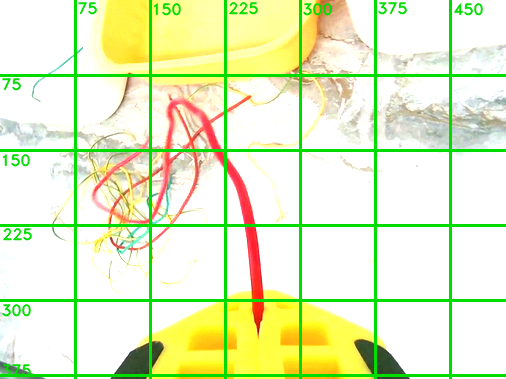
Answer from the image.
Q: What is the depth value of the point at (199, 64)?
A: 11in.
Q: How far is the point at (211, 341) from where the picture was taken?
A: 3in.
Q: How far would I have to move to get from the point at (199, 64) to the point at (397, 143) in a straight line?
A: 8in.
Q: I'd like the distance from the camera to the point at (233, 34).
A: 14in.
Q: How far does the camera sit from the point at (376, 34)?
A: 10in.
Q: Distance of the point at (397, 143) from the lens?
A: 11in.
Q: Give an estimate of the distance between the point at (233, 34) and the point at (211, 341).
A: 14in.
